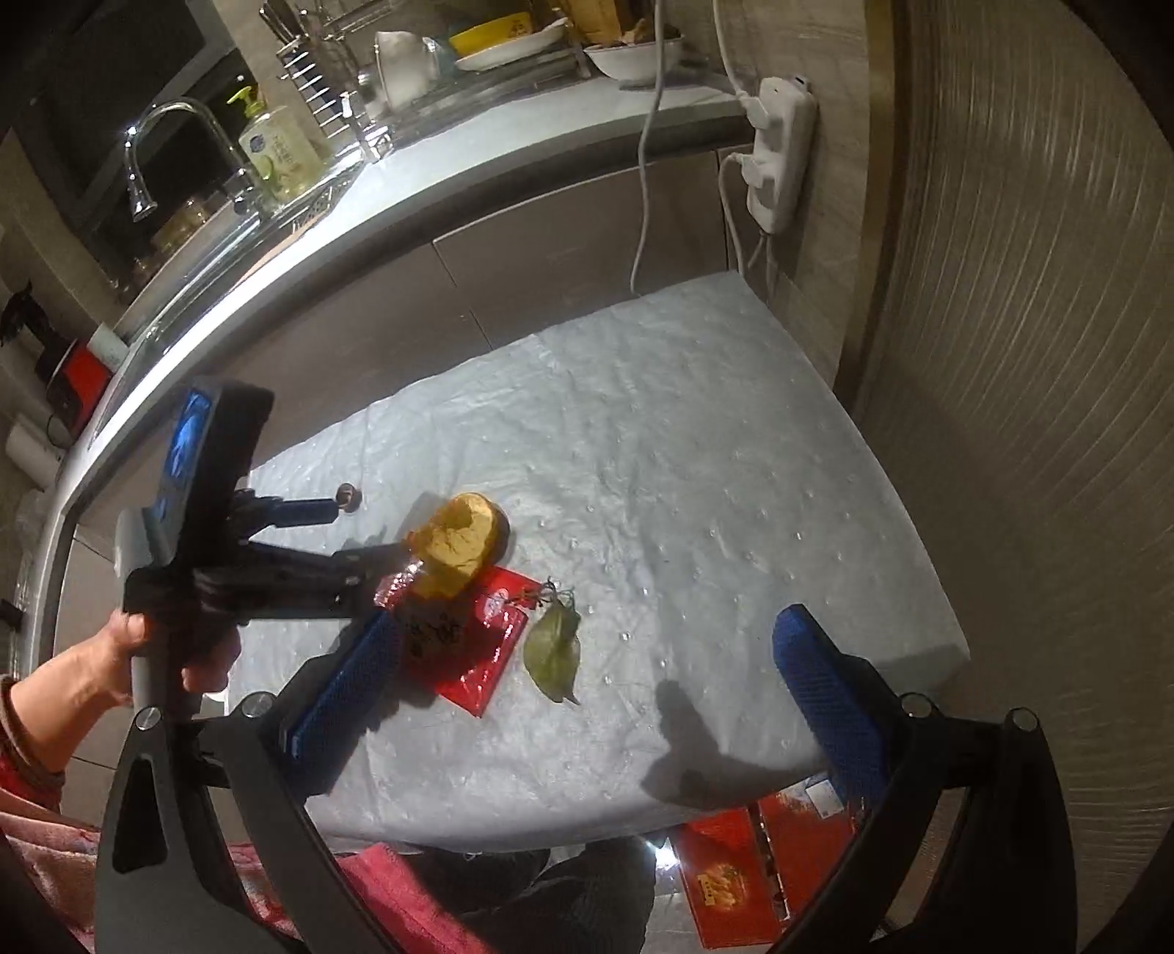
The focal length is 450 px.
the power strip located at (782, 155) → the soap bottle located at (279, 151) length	0.85 m.
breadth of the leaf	0.03 m.
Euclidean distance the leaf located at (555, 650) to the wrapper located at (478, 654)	0.05 m.
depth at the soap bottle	0.52 m.
